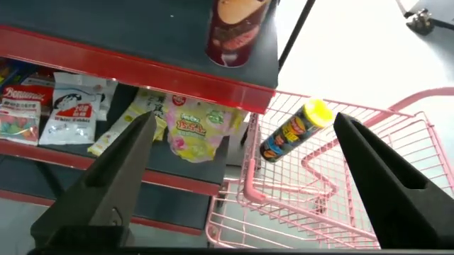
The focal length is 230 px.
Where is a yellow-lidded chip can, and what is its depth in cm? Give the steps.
Pixel: (294, 131)
Edges: (286, 121), (305, 141)
Span in pixels = sqrt((305 - 286)^2 + (141 - 121)^2) = 28 px
True span ≈ 6.3 cm
Depth = focal length * true span / span in pixels = 230 * 6.3 / 28 = 51.8 cm
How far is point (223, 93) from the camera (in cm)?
32.2
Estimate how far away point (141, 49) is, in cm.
29.9
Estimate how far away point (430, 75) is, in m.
2.280
